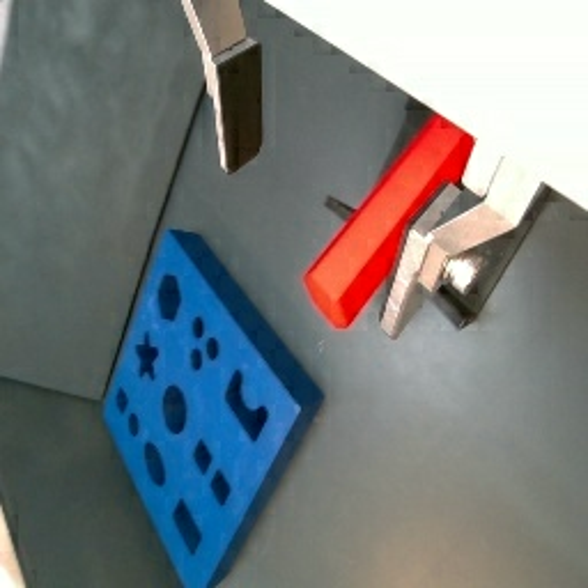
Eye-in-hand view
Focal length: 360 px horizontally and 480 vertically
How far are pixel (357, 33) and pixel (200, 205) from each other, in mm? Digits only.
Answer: 403
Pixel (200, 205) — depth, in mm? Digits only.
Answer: 458
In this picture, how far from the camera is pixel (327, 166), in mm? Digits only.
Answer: 361
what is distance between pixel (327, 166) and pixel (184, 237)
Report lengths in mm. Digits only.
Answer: 182
